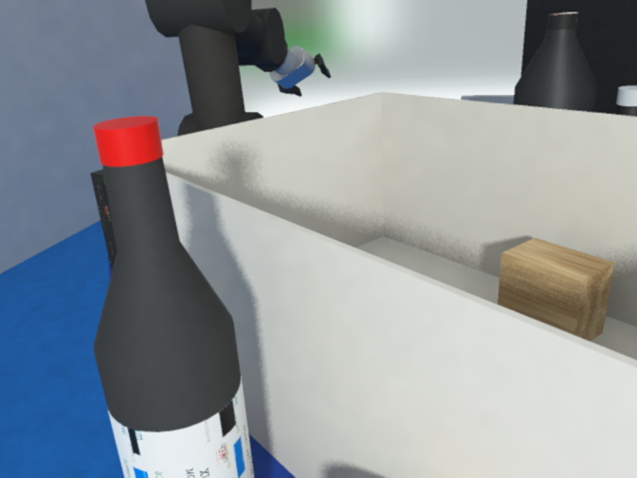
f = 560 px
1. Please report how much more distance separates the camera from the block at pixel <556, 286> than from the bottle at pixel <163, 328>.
Roughly 29.7 cm.
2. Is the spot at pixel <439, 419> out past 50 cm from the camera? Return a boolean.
False
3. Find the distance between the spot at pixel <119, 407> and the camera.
Roughly 28.5 cm.
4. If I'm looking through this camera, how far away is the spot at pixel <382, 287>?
Roughly 29.7 cm.
